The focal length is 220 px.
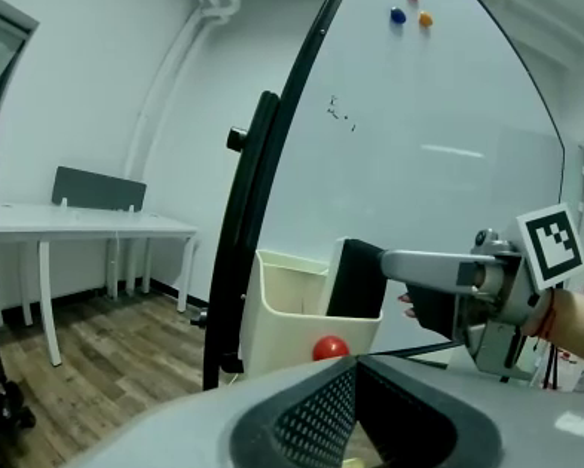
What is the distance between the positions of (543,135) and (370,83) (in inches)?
31.36

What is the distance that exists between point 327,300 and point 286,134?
0.608 ft

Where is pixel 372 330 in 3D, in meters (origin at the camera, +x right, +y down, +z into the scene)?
(0.073, 0.092, 0.191)

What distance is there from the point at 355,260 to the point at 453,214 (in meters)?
0.28

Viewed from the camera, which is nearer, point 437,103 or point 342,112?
point 342,112

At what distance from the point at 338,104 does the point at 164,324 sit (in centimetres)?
199.4

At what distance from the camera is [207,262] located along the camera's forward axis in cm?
200.5

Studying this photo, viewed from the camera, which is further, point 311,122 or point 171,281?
point 171,281

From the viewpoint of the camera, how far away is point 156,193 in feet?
7.03

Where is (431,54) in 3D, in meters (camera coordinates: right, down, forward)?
(0.218, -0.320, 0.281)

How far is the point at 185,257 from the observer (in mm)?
1998

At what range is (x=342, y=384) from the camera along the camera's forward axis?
0.09m

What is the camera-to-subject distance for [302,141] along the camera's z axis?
0.838 ft

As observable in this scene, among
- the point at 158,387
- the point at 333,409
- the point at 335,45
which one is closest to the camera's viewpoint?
the point at 333,409

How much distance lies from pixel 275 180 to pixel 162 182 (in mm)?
2285

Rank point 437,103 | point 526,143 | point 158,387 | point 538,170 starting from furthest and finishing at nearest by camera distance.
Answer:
point 158,387 → point 538,170 → point 526,143 → point 437,103

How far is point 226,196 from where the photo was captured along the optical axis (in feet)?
6.34

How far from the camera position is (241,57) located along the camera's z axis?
1.92 metres

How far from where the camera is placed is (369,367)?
0.286 ft

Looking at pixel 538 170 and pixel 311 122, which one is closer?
pixel 311 122

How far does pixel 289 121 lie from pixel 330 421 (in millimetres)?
268

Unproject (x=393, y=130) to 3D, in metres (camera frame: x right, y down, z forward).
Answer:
(0.136, -0.152, 0.282)

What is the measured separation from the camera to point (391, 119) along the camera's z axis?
0.917 feet
